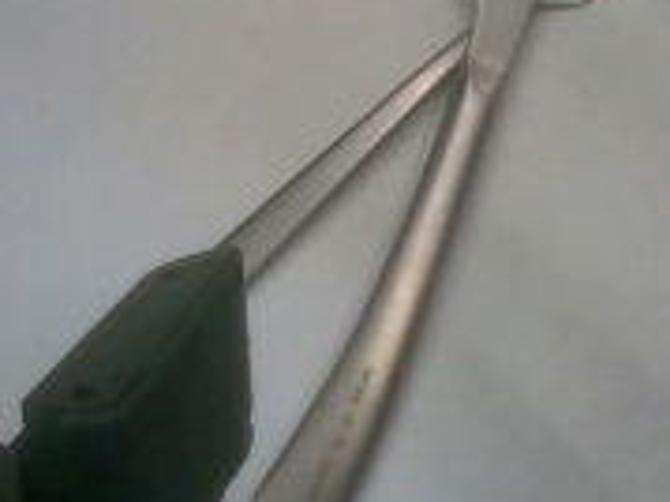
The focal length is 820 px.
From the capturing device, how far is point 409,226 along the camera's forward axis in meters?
0.181

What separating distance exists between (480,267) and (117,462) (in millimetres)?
122

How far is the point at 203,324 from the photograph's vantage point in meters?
0.085

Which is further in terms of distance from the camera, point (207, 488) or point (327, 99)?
point (327, 99)

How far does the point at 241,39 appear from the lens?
0.676ft

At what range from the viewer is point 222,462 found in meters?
0.092

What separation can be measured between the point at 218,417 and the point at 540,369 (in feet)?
0.323

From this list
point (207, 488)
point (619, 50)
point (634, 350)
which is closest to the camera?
point (207, 488)

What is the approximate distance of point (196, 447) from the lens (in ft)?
0.272

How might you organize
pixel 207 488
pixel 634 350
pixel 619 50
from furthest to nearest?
1. pixel 619 50
2. pixel 634 350
3. pixel 207 488

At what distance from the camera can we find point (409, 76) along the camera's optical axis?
19.6cm

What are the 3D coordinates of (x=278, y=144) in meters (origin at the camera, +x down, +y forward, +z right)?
(-0.025, 0.196, -0.013)

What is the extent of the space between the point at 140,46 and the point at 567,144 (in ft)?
0.355

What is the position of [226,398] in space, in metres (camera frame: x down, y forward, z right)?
(0.016, 0.092, -0.012)

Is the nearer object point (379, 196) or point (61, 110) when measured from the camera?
point (379, 196)

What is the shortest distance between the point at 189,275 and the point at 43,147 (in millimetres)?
129

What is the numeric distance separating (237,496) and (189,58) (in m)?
0.106

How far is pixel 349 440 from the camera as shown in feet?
0.554

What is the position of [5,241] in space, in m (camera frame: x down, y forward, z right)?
(-0.002, 0.199, -0.076)

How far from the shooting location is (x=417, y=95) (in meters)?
0.191

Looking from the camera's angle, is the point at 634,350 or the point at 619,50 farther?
the point at 619,50

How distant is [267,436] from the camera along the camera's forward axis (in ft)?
0.576

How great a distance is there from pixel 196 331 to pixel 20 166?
0.454 feet
